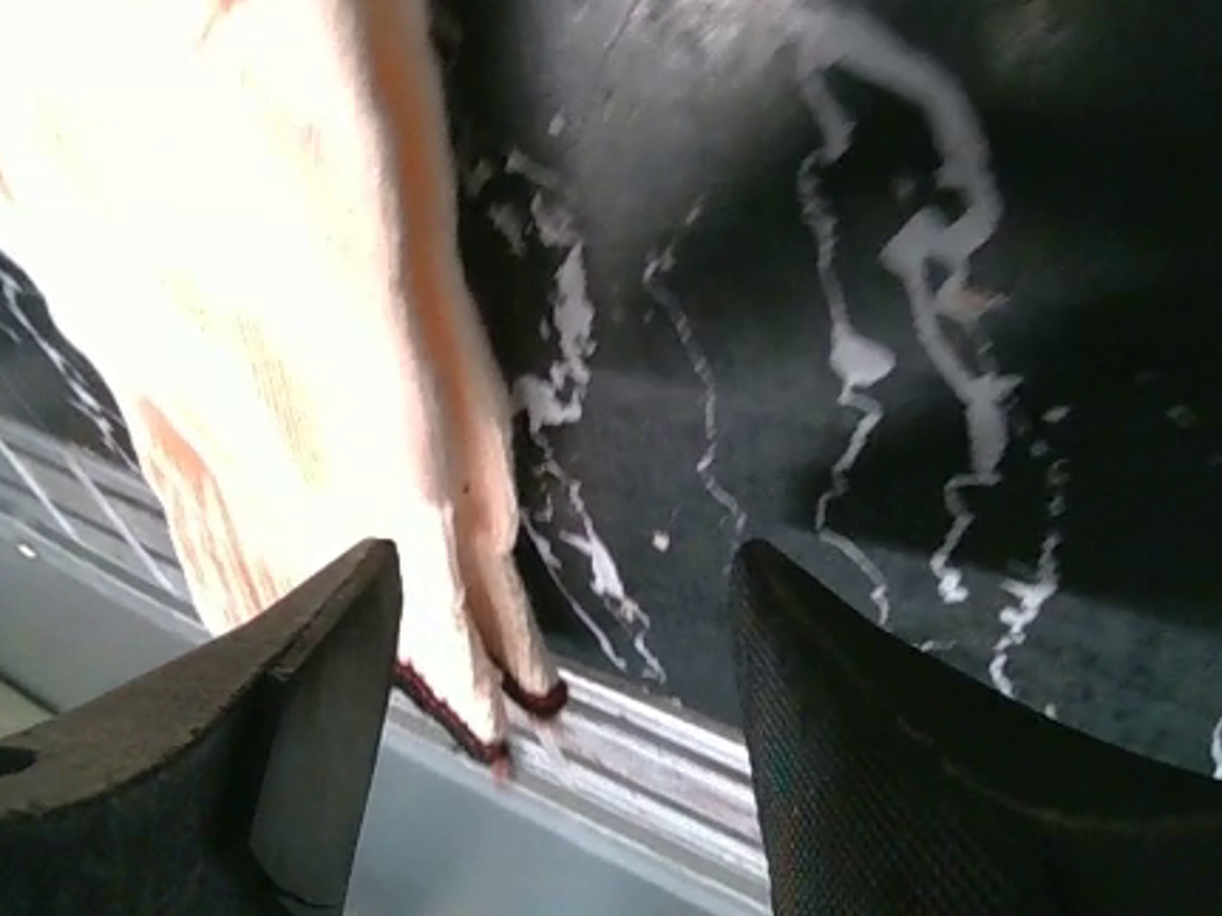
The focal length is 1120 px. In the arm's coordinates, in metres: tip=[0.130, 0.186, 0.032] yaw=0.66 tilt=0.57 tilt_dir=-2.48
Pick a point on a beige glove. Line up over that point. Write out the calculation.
Beige glove: pixel (143, 29)
Where the gripper would land: (649, 455)
Offset right in the picture ≈ -0.062 m
Offset up in the picture ≈ 0.057 m
Picture right, in the arm's axes = (cos(yaw), sin(yaw)) = (cos(0.66), sin(0.66)) = (0.790, 0.613)
Picture up, in the arm's axes = (-sin(yaw), cos(yaw)) = (-0.613, 0.790)
Move = offset right * picture right + offset up * picture up = -0.062 * (0.790, 0.613) + 0.057 * (-0.613, 0.790) = (-0.084, 0.007) m
Goal = tip + move = (0.130, 0.186) + (-0.084, 0.007) = (0.046, 0.193) m
Distance to move = sqrt((-0.084)^2 + 0.007^2) = 0.084 m
Lined up before moving (within 0.02 m)? 0.084 >= 0.02, so no
